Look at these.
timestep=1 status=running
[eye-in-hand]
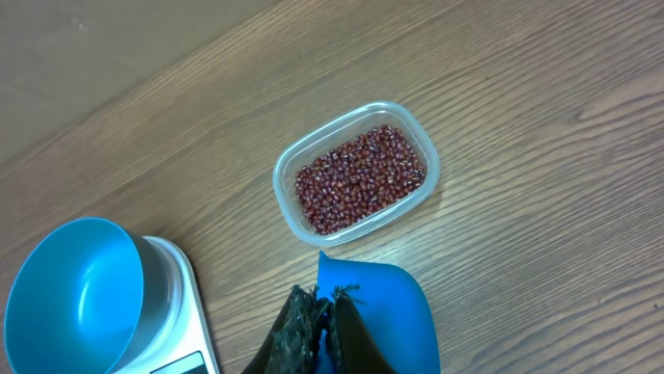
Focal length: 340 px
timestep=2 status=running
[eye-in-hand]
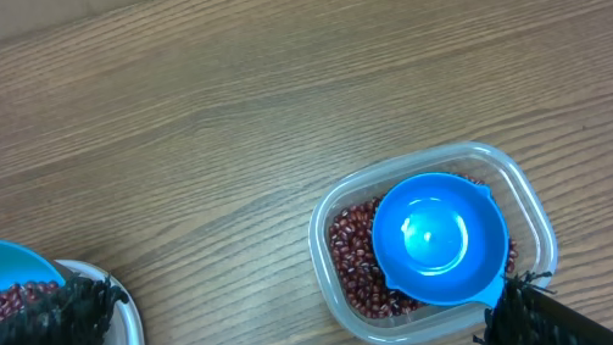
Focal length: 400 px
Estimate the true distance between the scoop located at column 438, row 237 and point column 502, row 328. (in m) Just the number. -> 0.206
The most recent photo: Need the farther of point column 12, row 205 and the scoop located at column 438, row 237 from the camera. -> point column 12, row 205
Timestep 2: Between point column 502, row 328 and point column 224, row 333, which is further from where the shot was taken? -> point column 224, row 333
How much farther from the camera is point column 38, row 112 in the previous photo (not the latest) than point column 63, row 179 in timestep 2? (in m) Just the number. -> 0.150
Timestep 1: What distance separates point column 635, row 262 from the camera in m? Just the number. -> 0.316
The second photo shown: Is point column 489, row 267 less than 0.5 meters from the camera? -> yep
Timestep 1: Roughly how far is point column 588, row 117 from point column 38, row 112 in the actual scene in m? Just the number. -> 0.756
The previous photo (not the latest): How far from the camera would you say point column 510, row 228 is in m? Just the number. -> 0.350
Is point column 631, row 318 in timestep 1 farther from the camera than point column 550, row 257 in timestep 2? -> yep
